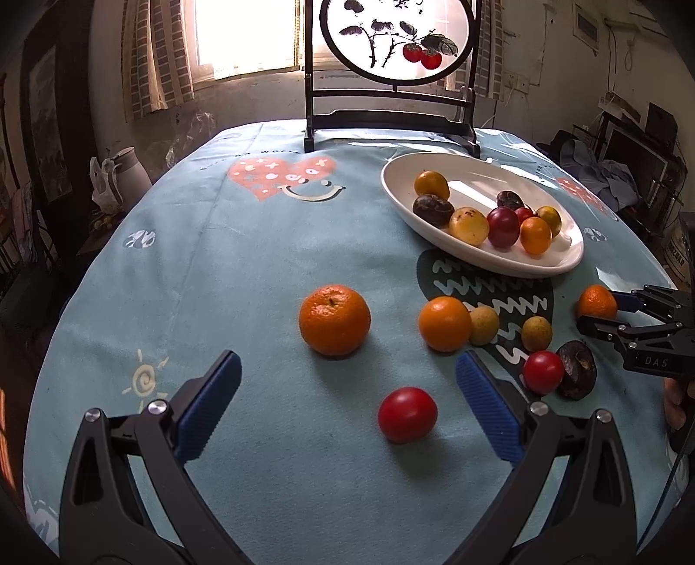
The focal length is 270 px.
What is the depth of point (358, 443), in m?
0.124
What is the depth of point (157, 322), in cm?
17.0
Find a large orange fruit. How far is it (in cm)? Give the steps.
Pixel: (334, 314)
Edge pixels: (298, 320), (370, 320)
Span in pixels = 370 - 298 = 72 px
Real span ≈ 4.3 cm
Distance from the camera = focal length · real span / span in pixels = 270 · 4.3 / 72 = 16.1 cm
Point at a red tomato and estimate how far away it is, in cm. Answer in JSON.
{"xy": [406, 417], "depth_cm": 11.4}
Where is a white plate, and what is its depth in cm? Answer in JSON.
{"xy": [476, 183], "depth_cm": 34.7}
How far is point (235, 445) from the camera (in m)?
0.117
